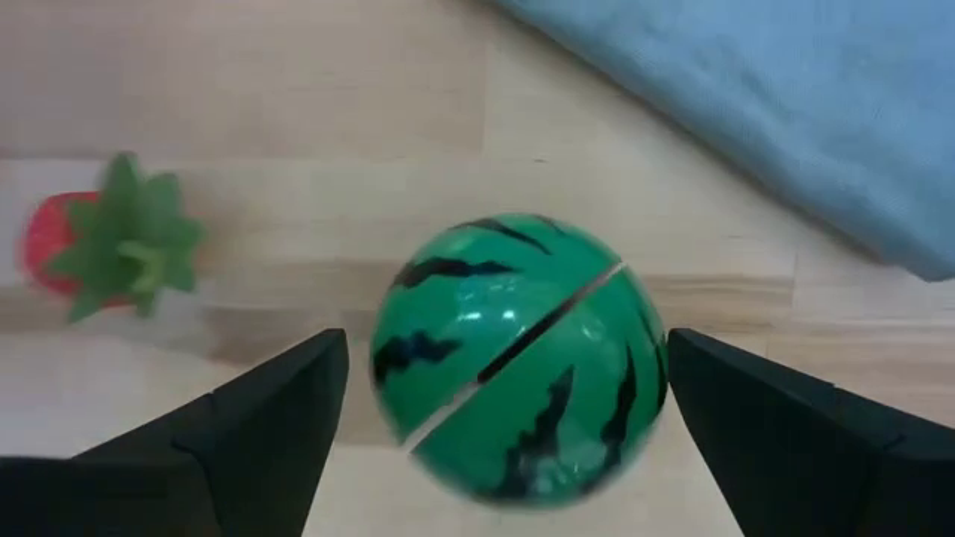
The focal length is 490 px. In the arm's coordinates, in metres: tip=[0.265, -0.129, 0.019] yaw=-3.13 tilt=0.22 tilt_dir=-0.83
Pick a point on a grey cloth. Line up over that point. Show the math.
Grey cloth: at (776, 105)
Going straight down, the gripper lands at: (523, 349)
Error right in the picture ≈ 0.056 m
Error up in the picture ≈ 0.054 m
Picture right, in the arm's axes = (cos(yaw), sin(yaw)) = (cos(-3.13), sin(-3.13)) = (-1.000, -0.012)
Picture up, in the arm's axes = (-sin(yaw), cos(yaw)) = (0.012, -1.000)
Move = error right × picture right + error up × picture up = 0.056 × (-1.000, -0.012) + 0.054 × (0.012, -1.000) = (-0.055, -0.055) m
Goal = tip + move = (0.265, -0.129) + (-0.055, -0.055) = (0.210, -0.184) m
Distance to move = √((-0.055)² + (-0.055)²) = 0.078 m
Lined up already (within 0.02 m)? 0.078 ≥ 0.02, so no
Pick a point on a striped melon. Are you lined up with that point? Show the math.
Striped melon: at (518, 355)
Going straight down, the gripper lands at: (523, 349)
Error right in the picture ≈ 0.000 m
Error up in the picture ≈ 0.008 m
Picture right, in the arm's axes = (cos(yaw), sin(yaw)) = (cos(-3.13), sin(-3.13)) = (-1.000, -0.012)
Picture up, in the arm's axes = (-sin(yaw), cos(yaw)) = (0.012, -1.000)
Move = error right × picture right + error up × picture up = 0.000 × (-1.000, -0.012) + 0.008 × (0.012, -1.000) = (0.000, -0.008) m
Goal = tip + move = (0.265, -0.129) + (0.000, -0.008) = (0.265, -0.137) m
Distance to move = √(0.000² + (-0.008)²) = 0.008 m
Lined up (within 0.02 m)? 0.008 < 0.02, so yes
